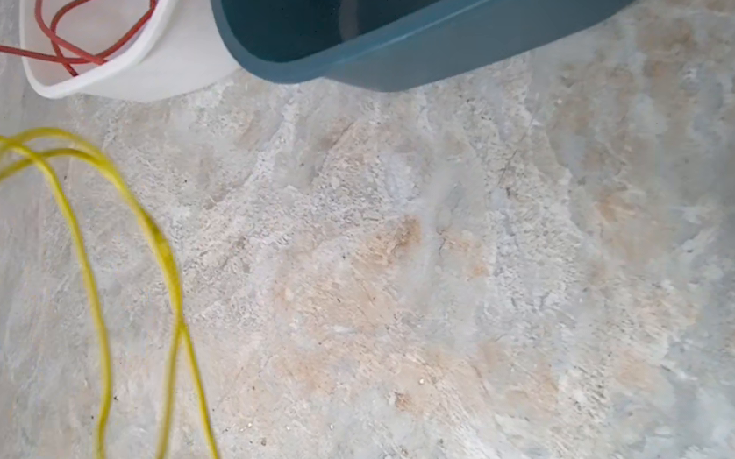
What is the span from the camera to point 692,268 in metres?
0.175

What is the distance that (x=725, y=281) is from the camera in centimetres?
16.9

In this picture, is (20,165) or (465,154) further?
(20,165)

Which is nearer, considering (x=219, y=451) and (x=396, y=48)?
(x=396, y=48)

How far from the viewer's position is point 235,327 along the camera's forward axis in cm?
30.2

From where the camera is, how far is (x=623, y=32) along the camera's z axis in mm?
193

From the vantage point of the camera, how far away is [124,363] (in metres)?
0.366

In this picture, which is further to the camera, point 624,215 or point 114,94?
point 114,94

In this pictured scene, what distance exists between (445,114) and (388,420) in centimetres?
11.6

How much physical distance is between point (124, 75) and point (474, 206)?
0.568 ft

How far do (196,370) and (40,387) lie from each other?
20.6 cm

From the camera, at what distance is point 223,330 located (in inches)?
12.13

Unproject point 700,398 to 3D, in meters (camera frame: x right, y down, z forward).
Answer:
(0.095, 0.046, 0.170)

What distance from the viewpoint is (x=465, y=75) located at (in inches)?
8.96

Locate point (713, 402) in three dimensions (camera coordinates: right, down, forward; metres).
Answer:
(0.098, 0.047, 0.168)

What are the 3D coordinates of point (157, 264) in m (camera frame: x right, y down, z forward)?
(-0.127, 0.021, 0.352)

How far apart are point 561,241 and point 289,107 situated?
0.489ft

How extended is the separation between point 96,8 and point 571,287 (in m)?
0.326

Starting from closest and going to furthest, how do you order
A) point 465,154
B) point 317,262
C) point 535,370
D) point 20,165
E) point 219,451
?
point 535,370 < point 465,154 < point 317,262 < point 219,451 < point 20,165

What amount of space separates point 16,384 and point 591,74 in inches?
19.08

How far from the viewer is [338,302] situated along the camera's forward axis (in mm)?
259

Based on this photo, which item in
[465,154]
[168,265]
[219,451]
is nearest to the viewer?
[465,154]

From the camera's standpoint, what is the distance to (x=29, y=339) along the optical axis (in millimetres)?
459
